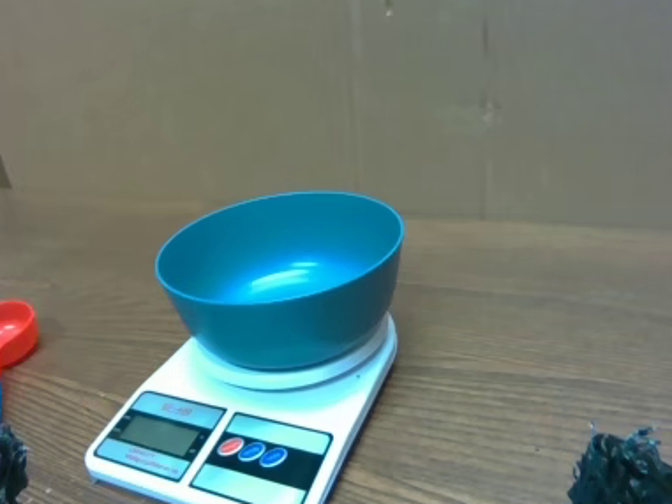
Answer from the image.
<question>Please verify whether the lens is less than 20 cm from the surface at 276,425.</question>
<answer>no</answer>
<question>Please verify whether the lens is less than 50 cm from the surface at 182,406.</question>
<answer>yes</answer>
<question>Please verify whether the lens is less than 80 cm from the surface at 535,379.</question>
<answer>yes</answer>
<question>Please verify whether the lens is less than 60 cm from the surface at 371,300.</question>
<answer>yes</answer>
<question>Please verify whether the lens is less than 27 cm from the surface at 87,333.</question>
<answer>no</answer>
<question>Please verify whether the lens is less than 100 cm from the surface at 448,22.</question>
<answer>yes</answer>
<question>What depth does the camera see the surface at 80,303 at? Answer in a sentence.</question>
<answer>The surface at 80,303 lies at roughly 55.8 cm from the camera.</answer>
